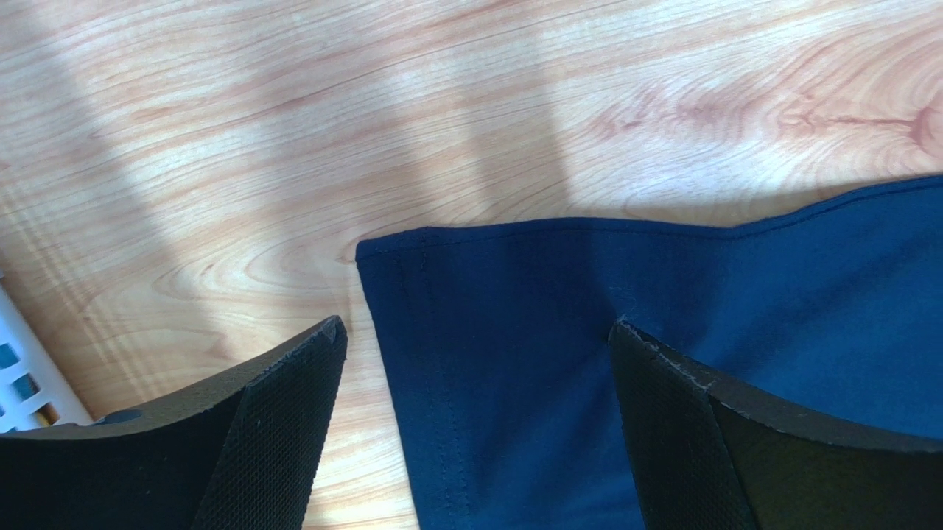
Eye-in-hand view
nearest fingertip candidate the white basket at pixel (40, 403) vs the navy cloth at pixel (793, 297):
navy cloth
